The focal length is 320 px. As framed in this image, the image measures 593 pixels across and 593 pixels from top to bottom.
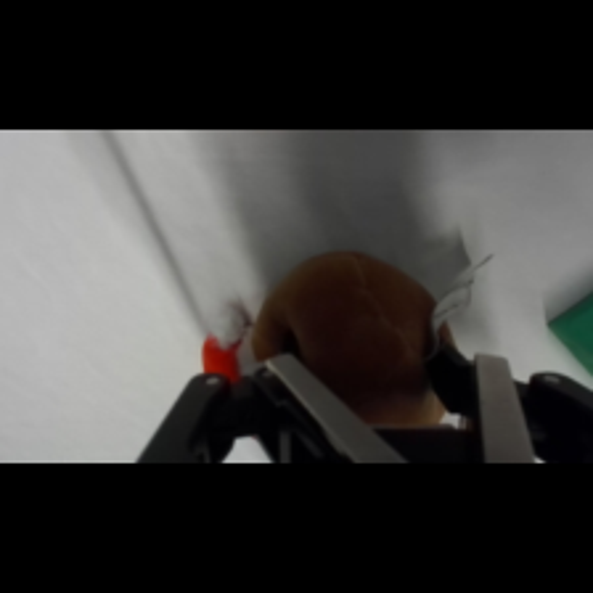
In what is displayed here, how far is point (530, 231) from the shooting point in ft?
0.54

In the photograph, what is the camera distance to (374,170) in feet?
0.53

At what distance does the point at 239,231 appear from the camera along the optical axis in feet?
0.57

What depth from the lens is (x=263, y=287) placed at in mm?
185

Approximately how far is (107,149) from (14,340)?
142mm

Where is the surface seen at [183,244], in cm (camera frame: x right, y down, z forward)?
(-6.4, -3.1, 18.0)

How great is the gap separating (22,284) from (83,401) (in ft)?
0.28

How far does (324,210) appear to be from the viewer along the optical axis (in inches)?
6.65

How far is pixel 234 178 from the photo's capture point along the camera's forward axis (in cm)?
16.6

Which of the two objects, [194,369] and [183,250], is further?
[194,369]

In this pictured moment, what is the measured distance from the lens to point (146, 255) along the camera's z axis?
0.18 metres

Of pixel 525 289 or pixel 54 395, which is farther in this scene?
pixel 54 395

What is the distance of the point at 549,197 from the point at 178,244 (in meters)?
0.20

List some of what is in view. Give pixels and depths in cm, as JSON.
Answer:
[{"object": "potato", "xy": [350, 326], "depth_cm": 12.3}]

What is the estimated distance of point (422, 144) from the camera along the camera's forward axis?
15.5 cm

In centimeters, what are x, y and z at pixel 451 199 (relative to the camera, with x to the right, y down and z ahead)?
(7.8, -5.1, 16.3)

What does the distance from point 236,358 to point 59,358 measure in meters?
0.12

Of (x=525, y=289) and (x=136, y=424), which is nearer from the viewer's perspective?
(x=525, y=289)
